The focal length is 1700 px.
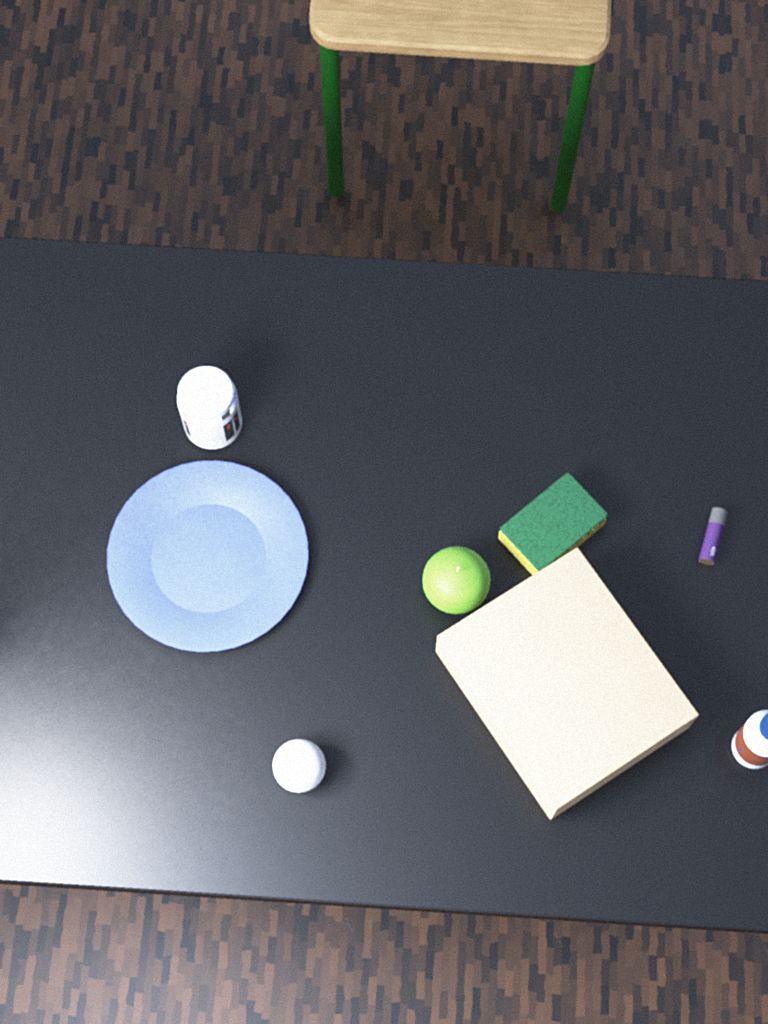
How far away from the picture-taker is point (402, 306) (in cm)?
205.7

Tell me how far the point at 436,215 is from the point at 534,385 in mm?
948

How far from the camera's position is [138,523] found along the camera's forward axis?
195.1cm

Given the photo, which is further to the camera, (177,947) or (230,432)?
(177,947)

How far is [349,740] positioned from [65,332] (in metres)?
0.60

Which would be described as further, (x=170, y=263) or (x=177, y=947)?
(x=177, y=947)

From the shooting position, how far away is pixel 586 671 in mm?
1836

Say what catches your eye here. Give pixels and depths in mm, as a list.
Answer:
- sponge [552,524]: 1929 mm
- box [564,682]: 1832 mm

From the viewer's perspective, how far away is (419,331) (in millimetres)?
2046

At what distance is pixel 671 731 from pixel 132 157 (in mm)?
1586

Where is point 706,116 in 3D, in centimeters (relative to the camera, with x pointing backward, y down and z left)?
(-296.3, -68.8, -56.1)

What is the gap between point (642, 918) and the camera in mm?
1815

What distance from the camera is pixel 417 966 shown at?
248.2cm

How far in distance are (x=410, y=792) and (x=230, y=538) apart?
356 millimetres

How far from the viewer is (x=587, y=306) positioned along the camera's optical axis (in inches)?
80.99

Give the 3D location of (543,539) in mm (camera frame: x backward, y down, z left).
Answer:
(-1923, 31, -180)

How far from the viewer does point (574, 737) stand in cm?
181.2

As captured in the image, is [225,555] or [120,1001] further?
[120,1001]
